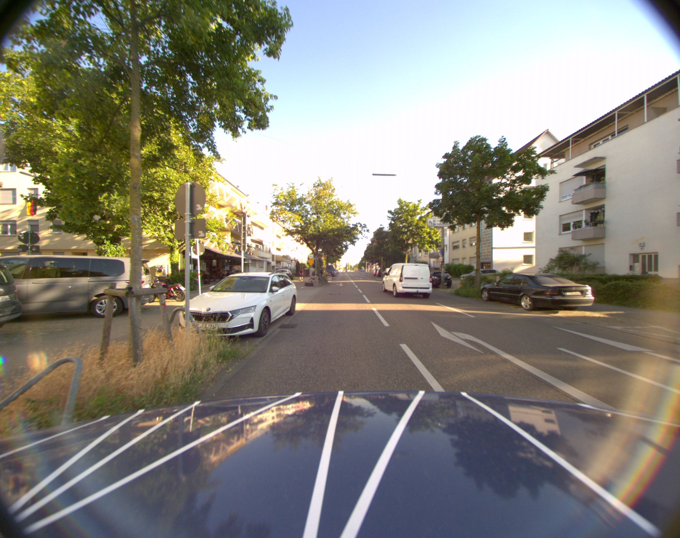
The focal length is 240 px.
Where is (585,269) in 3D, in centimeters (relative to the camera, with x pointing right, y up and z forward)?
(1725, 17, 1691)

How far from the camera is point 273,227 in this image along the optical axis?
4877 cm

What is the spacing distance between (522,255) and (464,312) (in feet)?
86.8

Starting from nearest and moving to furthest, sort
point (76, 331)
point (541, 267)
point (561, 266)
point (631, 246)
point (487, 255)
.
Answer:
1. point (76, 331)
2. point (631, 246)
3. point (561, 266)
4. point (541, 267)
5. point (487, 255)

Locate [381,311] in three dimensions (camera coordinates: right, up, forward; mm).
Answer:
(1528, -1501, 9096)

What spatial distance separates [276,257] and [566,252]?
146 ft

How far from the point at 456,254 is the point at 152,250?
39.0m

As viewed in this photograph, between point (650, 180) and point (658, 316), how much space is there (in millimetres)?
12612

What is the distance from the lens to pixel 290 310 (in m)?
7.86

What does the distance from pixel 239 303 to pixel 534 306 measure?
994cm

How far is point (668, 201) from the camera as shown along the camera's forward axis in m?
13.7

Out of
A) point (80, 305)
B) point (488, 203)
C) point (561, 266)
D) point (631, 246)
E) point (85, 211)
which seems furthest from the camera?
point (561, 266)

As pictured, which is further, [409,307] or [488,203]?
[488,203]

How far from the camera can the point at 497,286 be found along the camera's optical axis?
1085 centimetres

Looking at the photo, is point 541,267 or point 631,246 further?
point 541,267

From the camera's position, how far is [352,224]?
25124 millimetres

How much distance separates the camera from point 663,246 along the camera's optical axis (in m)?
13.9

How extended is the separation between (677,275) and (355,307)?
17695 millimetres

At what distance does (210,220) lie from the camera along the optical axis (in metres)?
19.6

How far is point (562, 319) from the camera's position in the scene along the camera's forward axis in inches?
310

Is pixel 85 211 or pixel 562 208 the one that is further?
pixel 562 208

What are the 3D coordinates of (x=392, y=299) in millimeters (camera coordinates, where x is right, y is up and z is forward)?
(2615, -1417, 12167)

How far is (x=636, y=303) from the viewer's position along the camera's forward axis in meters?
9.26
